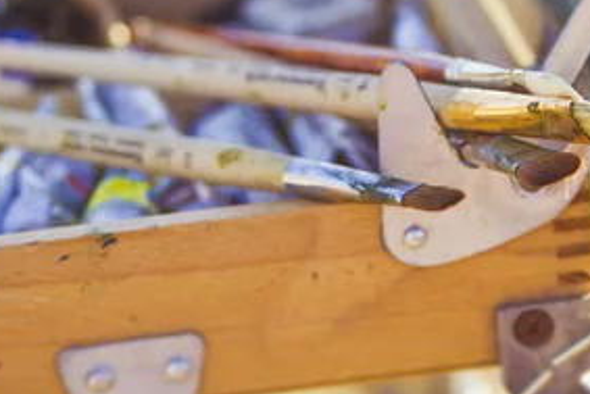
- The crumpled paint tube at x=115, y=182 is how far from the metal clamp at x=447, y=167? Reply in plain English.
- Approximately 13.6 cm.
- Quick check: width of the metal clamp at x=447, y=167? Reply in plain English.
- roughly 5.9 cm
